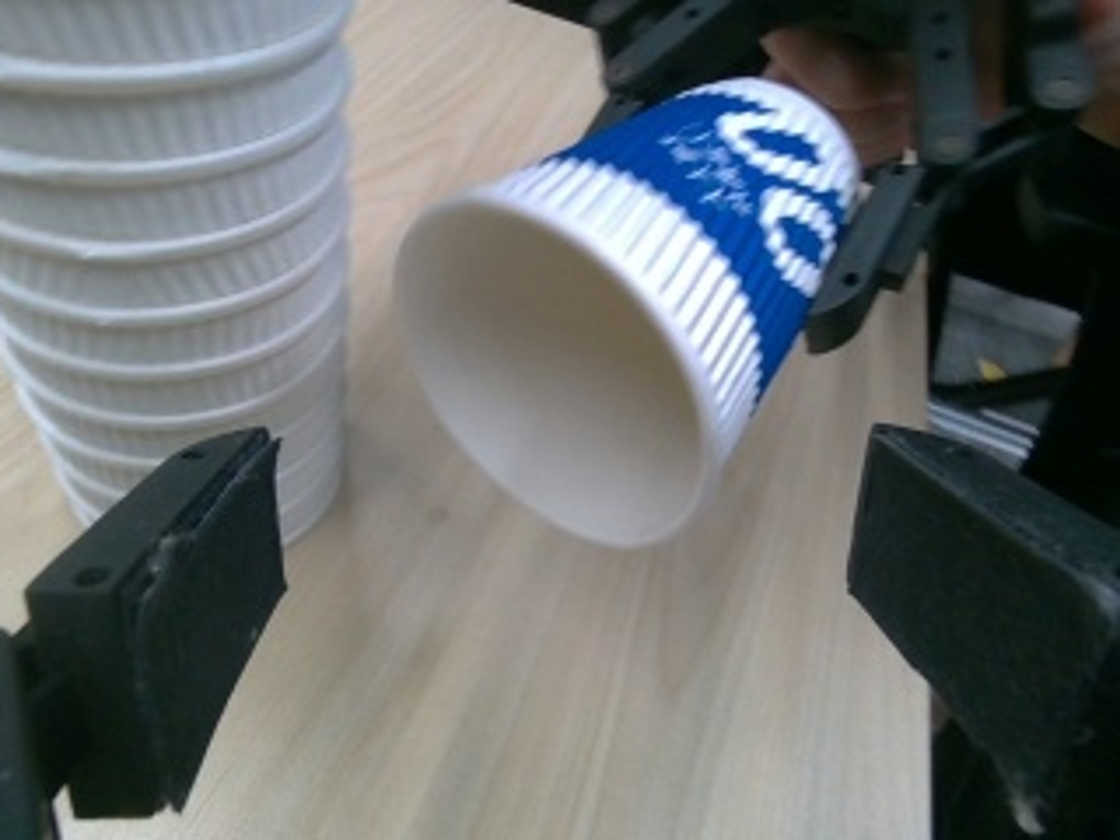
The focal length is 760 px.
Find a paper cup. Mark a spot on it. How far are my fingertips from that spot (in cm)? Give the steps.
Where the fingertips would meet: pixel (562, 463), depth ≈ 11.2 cm
Paper cup: pixel (610, 278), depth ≈ 11.5 cm
Forward = object depth − fingertip depth = 11.5 − 11.2 = 0.3 cm
Right of the fingertips ≈ 0.8 cm
Down from the fingertips ≈ -2.8 cm
Total distance = √(forward² + right² + down²) = √(0.3² + 0.8² + (-2.8)²) = 2.9 cm
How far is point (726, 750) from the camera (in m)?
0.20
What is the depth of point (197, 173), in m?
0.12
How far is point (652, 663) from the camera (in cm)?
20.8
